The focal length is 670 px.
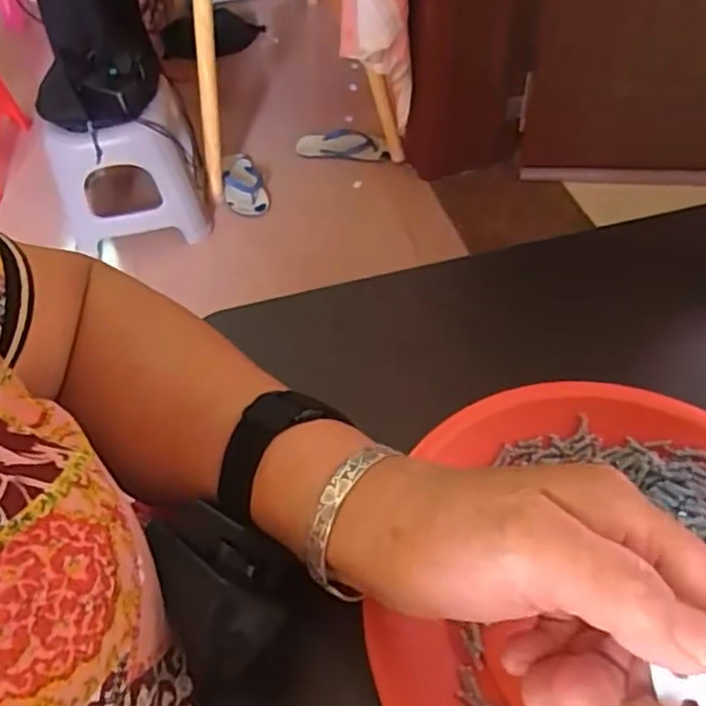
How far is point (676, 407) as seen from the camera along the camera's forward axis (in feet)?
1.068

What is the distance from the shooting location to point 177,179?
142.1 cm

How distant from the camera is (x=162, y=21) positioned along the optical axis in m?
2.213

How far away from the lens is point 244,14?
2.217m

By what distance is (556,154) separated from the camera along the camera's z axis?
154.6 cm

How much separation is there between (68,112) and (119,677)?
1272 mm

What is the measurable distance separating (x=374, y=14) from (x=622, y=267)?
0.973 meters

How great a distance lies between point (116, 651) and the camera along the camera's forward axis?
0.220 m

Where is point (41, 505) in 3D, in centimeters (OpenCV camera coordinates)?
(-9.9, 4.7, 21.3)

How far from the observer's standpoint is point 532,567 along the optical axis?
19.0 centimetres

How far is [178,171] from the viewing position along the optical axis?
4.636ft

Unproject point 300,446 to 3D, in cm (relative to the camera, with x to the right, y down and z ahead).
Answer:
(-2.1, 3.3, 25.7)

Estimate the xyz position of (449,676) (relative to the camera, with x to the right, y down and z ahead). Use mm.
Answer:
(36, 125, 284)

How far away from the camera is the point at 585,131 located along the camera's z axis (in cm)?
150.5
